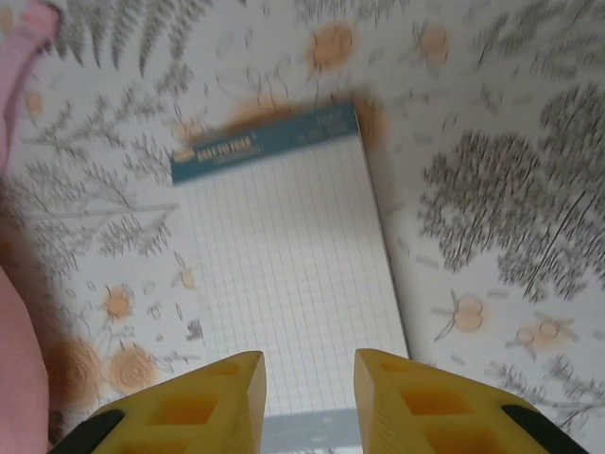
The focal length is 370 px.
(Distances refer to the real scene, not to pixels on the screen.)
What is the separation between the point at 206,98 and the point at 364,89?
0.08 m

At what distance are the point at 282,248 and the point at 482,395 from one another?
12.1 cm

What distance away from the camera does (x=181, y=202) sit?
18.5cm

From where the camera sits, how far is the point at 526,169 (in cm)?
14.9

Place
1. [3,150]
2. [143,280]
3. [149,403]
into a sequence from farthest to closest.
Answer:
[3,150], [143,280], [149,403]

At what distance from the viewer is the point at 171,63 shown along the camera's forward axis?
195mm

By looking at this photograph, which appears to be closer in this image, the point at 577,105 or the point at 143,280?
the point at 577,105

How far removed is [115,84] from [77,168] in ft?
0.18

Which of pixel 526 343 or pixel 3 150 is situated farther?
pixel 3 150

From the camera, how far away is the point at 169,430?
0.06 m

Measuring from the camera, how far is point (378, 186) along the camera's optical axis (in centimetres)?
16.6

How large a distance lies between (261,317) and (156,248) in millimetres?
69

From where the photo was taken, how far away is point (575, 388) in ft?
0.47

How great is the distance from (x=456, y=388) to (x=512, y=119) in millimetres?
124

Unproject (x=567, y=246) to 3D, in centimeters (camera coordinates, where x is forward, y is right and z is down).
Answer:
(14.5, 10.4, 0.8)

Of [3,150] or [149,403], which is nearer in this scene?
[149,403]

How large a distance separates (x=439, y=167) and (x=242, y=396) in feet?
0.42

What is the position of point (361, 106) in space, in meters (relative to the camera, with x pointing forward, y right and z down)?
(0.168, 0.026, -0.055)

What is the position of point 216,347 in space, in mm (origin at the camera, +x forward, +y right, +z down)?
(187, -45, 61)

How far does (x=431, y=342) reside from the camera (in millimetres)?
159

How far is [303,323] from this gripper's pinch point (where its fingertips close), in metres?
0.08

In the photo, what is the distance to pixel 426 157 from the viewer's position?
160 mm

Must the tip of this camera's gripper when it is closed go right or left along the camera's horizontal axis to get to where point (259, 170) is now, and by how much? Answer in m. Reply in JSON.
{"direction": "left", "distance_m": 0.022}

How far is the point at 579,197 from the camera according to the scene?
0.473ft

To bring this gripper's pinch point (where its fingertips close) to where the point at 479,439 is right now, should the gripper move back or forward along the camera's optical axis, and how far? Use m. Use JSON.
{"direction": "back", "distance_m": 0.035}

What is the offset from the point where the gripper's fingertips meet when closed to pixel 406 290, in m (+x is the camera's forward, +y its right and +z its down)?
(0.069, 0.043, -0.007)

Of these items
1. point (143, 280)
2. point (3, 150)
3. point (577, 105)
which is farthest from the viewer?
point (3, 150)
